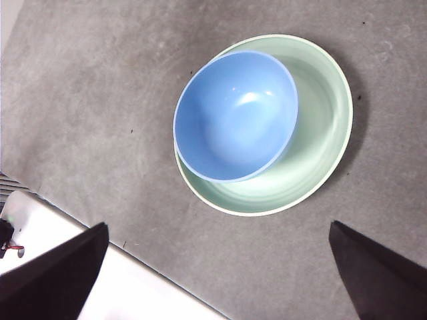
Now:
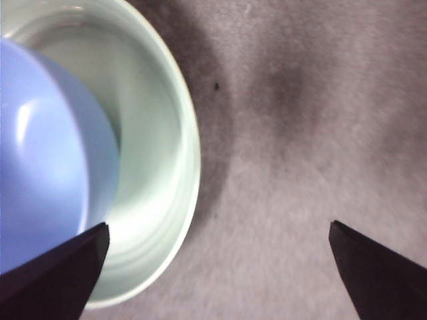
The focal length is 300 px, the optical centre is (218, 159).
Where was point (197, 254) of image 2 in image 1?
[329, 200]
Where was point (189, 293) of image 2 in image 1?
[318, 228]
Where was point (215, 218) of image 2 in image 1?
[346, 176]
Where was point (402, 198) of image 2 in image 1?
out of view
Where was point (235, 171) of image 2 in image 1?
[366, 146]
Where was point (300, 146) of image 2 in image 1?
[413, 132]
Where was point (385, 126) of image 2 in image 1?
out of view
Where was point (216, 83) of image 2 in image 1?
[359, 95]
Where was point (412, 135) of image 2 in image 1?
out of view
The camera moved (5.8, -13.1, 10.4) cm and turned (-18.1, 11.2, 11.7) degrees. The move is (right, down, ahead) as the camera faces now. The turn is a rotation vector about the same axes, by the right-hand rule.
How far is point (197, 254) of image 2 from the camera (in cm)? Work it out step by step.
Same point in image 1: (329, 200)
Lens distortion: small
With the camera's turn undone = (329, 200) rotated by (18.1, -11.2, -11.7) degrees = (263, 88)
Disparity in y = 88 - 254 = -166 px
Pixels from centre = 88 - 159 = -71 px
Depth = (focal length × move down - pixels from centre × move ahead) / disparity = (300 × (-13.1) - (-71) × 10.4) / (-166) = (-3930 - (-738.4)) / (-166) = -3191.6 / (-166) = 19.2 cm
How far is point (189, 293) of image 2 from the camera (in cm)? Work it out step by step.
Same point in image 1: (318, 228)
Lens distortion: small
With the camera's turn undone = (318, 228) rotated by (18.1, -11.2, -11.7) degrees = (257, 117)
Disparity in y = 117 - 293 = -176 px
Pixels from centre = 117 - 159 = -42 px
Depth = (focal length × move down - pixels from centre × move ahead) / disparity = (300 × (-13.1) - (-42) × 10.4) / (-176) = (-3930 - (-436.8)) / (-176) = -3493.2 / (-176) = 19.8 cm
